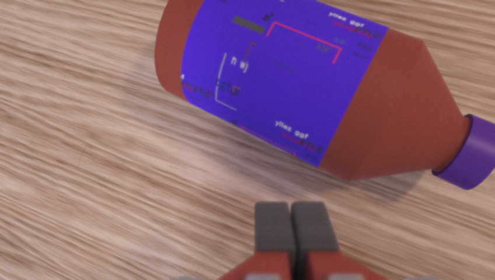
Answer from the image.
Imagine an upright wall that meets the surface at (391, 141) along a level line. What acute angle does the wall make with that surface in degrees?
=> 47
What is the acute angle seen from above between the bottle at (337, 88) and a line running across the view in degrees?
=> 27
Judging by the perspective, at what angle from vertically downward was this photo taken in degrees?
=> 14
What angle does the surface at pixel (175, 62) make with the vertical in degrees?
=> 52
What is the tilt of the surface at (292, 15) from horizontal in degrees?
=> 29
